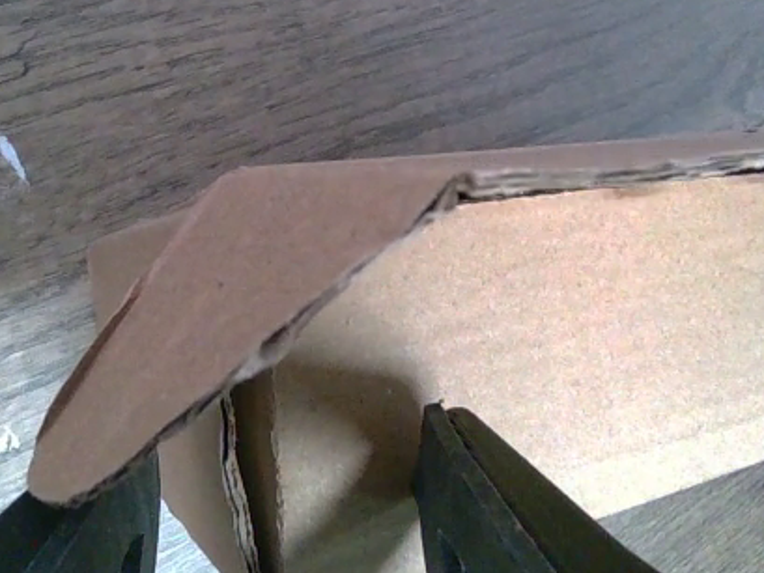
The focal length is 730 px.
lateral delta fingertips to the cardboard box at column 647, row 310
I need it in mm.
54 to the right
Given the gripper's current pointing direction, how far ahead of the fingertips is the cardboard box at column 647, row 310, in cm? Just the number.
2.0
